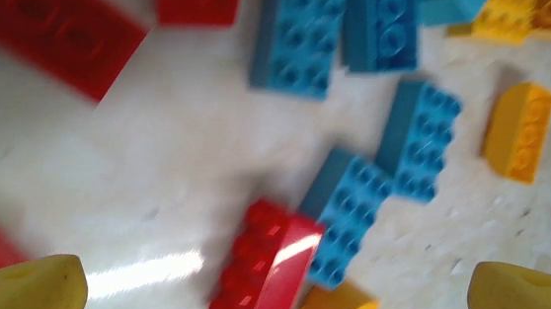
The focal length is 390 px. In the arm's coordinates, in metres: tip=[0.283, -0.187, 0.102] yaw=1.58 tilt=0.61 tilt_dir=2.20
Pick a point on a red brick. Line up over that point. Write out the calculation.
Red brick: pixel (262, 277)
Going straight down, the gripper lands at: (178, 192)
Offset right in the image ≈ 0.027 m
Offset up in the image ≈ -0.033 m
Image right, in the arm's axes = (cos(yaw), sin(yaw)) = (cos(1.58), sin(1.58)) = (-0.009, 1.000)
Image up, in the arm's axes = (-sin(yaw), cos(yaw)) = (-1.000, -0.009)
Move = offset right × image right + offset up × image up = 0.027 × (-0.009, 1.000) + (-0.033) × (-1.000, -0.009) = (0.033, 0.027) m
Target = tip + move = (0.283, -0.187) + (0.033, 0.027) = (0.316, -0.160) m
Length of the move = √(0.033² + 0.027²) = 0.043 m
Already lined up (within 0.02 m)? 0.043 ≥ 0.02, so no
